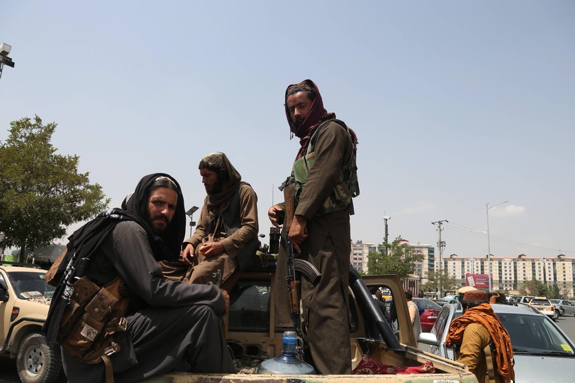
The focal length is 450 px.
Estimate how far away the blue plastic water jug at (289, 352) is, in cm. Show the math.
Endpoints: (256, 371), (315, 371)
True size: about 29.1 cm
Size in pixels = 315 - 256 = 59 px
Distance from the camera = focal length * true size / size in pixels = 450 * 29.1 / 59 = 221.9 cm
